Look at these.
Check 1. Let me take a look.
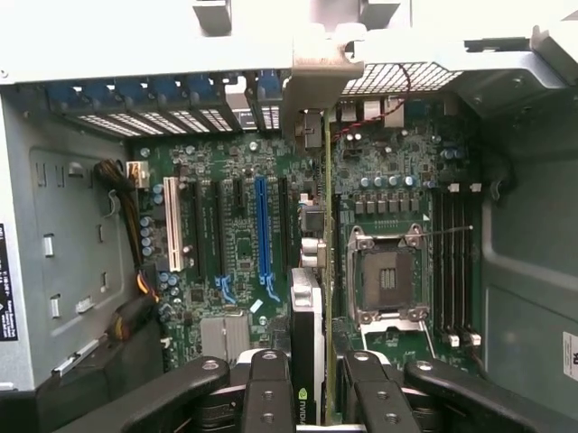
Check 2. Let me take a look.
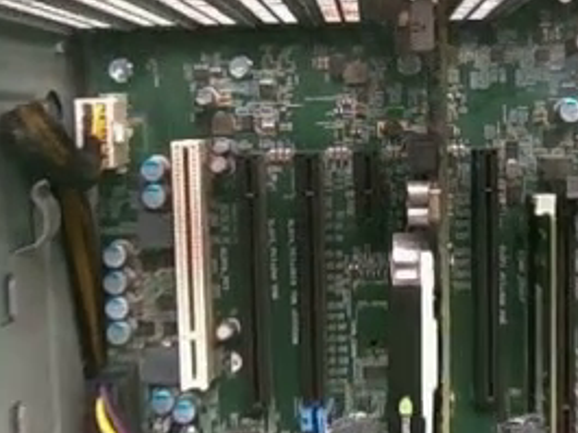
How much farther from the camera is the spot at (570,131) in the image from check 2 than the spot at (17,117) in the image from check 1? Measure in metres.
0.101 m
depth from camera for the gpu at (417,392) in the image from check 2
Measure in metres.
about 0.227 m
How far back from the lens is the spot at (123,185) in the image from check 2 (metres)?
about 0.310 m
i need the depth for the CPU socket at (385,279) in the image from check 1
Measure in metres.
about 0.338 m
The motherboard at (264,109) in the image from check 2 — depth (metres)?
about 0.301 m
